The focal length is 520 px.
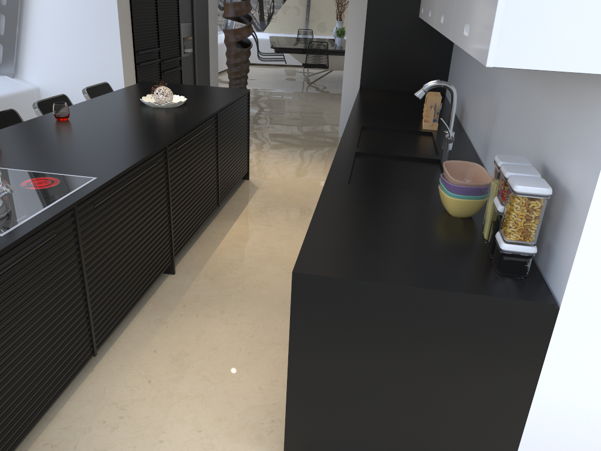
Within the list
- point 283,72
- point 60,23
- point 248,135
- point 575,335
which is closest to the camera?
point 575,335

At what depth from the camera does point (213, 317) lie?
114 inches

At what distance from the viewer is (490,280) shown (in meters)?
1.67

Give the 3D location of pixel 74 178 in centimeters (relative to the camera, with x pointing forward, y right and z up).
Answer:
(234, -102, 21)

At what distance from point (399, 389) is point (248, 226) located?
2438mm

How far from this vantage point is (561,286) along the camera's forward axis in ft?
5.13

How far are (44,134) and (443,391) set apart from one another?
255 centimetres

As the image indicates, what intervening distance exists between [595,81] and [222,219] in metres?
3.04

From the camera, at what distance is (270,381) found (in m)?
2.44

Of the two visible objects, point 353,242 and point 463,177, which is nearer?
point 353,242

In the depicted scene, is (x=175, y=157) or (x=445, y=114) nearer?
(x=175, y=157)

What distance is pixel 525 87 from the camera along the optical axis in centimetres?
220

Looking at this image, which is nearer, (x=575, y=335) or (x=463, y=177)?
(x=575, y=335)

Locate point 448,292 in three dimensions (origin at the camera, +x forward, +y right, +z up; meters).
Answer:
(1.60, 0.46, -0.21)

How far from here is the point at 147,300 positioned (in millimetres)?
3014

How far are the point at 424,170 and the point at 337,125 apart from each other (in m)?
4.64

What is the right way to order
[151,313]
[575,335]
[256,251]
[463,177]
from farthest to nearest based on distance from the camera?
[256,251], [151,313], [463,177], [575,335]

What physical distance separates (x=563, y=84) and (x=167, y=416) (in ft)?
6.53

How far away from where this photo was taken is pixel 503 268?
1.68 metres

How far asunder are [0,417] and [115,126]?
1924mm

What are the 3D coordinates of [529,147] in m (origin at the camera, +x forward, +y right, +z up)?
(2.05, 0.90, 0.31)

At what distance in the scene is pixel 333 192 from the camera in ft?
7.70

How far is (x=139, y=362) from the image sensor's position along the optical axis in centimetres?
252
